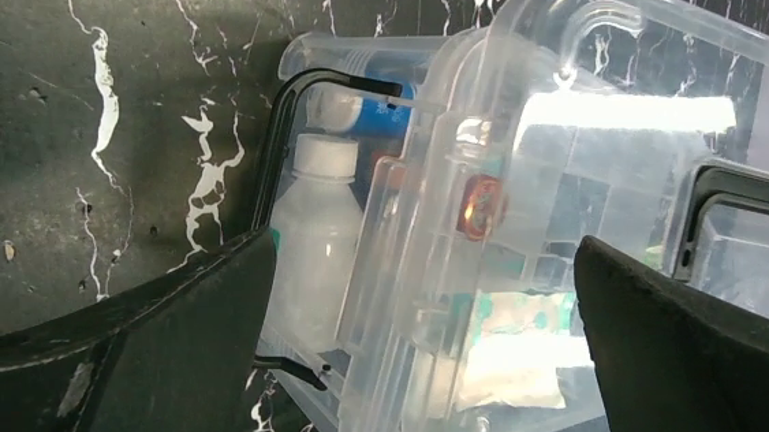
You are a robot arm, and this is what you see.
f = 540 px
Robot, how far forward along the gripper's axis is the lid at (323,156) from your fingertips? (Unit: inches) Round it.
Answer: approx. 3 inches
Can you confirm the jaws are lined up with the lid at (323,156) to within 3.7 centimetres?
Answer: no
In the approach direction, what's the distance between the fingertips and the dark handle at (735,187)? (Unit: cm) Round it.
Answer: approx. 3 centimetres
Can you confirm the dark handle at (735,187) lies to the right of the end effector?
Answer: yes
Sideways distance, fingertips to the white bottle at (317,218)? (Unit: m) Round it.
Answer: left: 0.05 metres
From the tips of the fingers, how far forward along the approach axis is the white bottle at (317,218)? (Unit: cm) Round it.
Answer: approx. 6 centimetres
